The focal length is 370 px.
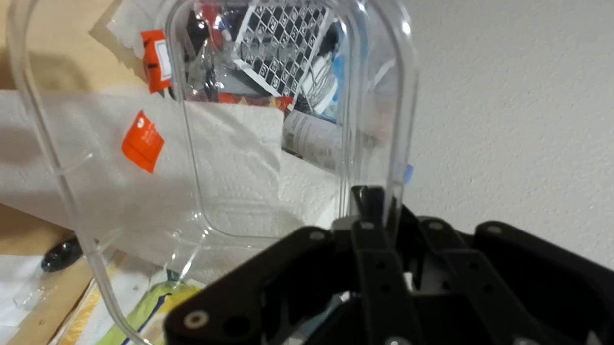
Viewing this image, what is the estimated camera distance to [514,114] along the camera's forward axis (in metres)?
0.69

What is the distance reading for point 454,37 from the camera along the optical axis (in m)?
0.79

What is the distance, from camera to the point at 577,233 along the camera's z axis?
597 mm

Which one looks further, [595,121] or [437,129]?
[437,129]

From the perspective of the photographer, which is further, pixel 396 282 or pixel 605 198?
pixel 605 198

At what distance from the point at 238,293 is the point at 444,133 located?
2.424 ft

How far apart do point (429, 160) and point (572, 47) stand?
325mm

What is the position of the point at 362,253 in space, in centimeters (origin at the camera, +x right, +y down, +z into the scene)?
(1.6, 2.3, 10.3)

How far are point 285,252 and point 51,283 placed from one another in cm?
43.2

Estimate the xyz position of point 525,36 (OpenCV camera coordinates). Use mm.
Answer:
(432, -269, 723)

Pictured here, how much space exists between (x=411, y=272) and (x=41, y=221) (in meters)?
0.40

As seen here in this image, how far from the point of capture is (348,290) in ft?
0.43

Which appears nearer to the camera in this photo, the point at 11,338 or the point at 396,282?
the point at 396,282

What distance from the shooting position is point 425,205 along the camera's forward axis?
74.1 cm

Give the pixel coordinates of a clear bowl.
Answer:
[223,170]

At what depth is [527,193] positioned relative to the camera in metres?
0.65

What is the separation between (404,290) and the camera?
8.8 cm

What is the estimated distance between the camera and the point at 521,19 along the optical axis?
733 millimetres
